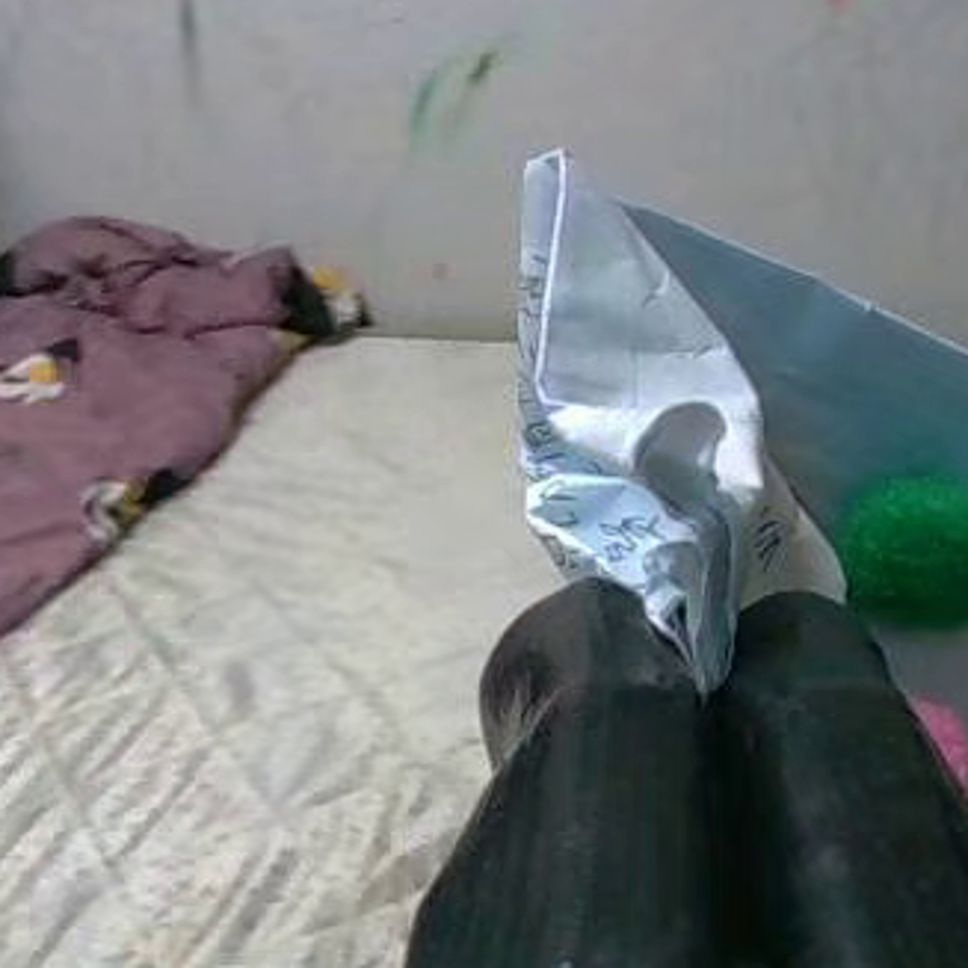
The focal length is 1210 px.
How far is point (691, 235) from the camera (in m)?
0.119
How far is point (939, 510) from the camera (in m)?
0.132
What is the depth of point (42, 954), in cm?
60.1
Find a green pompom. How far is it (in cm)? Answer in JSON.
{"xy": [925, 543], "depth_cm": 13.3}
